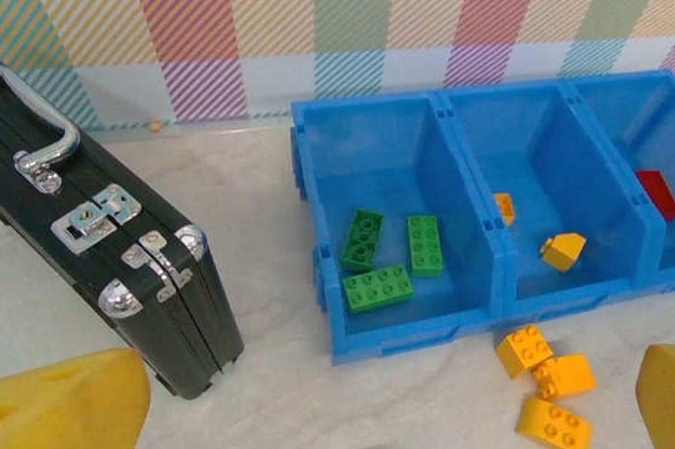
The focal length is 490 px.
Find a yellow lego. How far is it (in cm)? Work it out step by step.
Location: (548, 424)
Edges: (547, 446), (565, 411)
Size in pixels = √((565 - 547)² + (446 - 411)²) = 39 px
Physical size ≈ 3.4 cm
Depth = focal length · physical size / size in pixels = 490 · 3.4 / 39 = 42.7 cm
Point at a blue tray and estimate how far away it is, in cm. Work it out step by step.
Location: (562, 144)
Edges: (514, 84), (556, 316)
Size in pixels = √((556 - 514)² + (316 - 84)²) = 236 px
Physical size ≈ 24.7 cm
Depth = focal length · physical size / size in pixels = 490 · 24.7 / 236 = 51.3 cm
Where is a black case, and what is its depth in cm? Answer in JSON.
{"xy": [135, 258], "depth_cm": 26.0}
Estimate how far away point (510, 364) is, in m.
0.454
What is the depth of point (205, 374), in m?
0.384
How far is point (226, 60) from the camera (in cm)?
56.7
